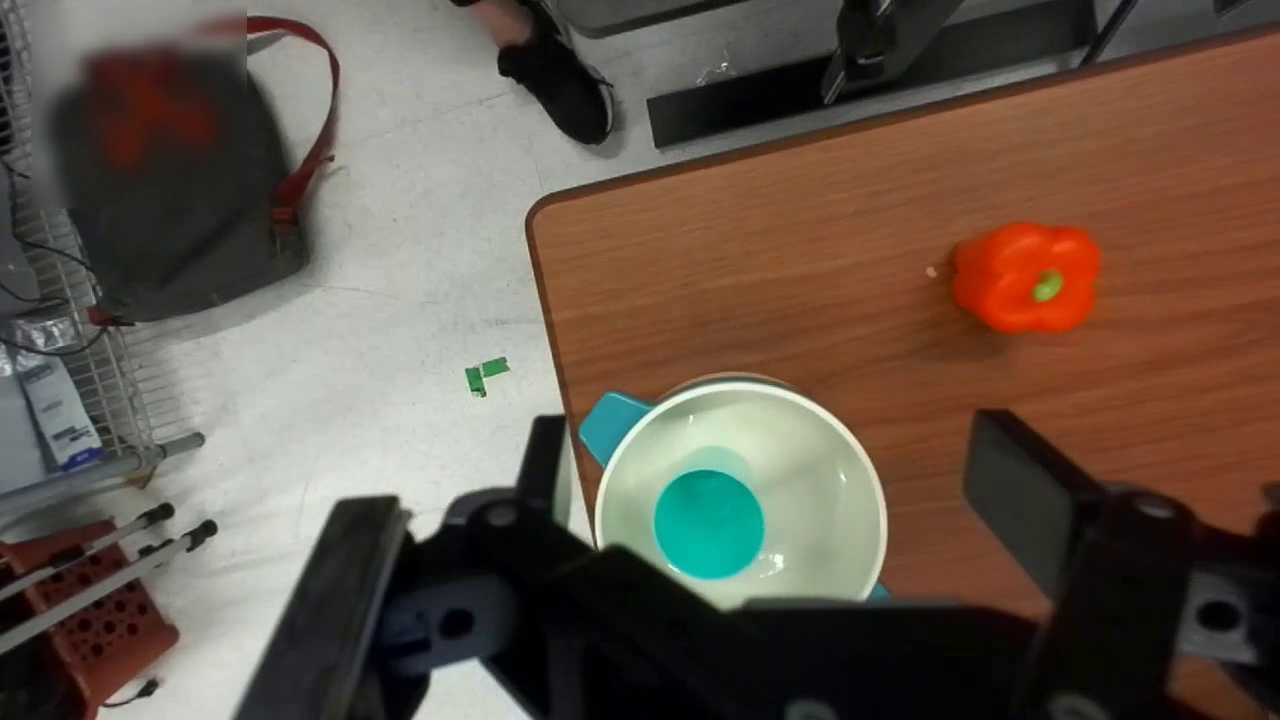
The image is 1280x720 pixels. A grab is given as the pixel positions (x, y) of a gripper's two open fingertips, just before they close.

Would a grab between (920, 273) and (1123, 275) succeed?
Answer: Yes

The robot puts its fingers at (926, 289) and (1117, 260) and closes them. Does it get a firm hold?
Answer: Yes

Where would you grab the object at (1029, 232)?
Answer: [[932, 282], [1110, 271]]

